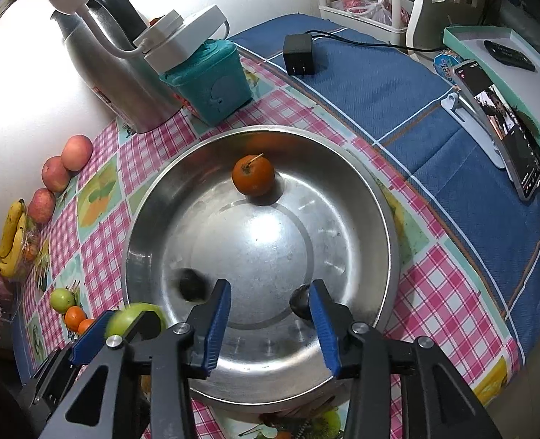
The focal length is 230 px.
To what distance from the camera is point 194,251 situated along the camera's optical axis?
0.206 meters

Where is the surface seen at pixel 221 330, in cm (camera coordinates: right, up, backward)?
(-2.1, -4.7, -8.8)

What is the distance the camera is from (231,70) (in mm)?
208

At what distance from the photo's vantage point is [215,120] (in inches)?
9.83

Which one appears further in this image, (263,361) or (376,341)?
(263,361)

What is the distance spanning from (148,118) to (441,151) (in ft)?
1.240

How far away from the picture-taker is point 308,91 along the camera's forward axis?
0.244 metres

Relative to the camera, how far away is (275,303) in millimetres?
172

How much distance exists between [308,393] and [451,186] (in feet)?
0.695

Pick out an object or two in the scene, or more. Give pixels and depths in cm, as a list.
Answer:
- dark plum (301, 301): 15.1 cm

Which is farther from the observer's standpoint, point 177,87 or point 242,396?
point 177,87

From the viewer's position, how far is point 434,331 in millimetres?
124

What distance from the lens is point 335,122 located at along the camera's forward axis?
0.714 feet

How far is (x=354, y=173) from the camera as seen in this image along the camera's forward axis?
0.522 feet

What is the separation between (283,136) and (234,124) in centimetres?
9.4

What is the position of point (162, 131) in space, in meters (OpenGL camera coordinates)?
(-0.156, 0.129, -0.288)

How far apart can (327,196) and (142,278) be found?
0.615ft
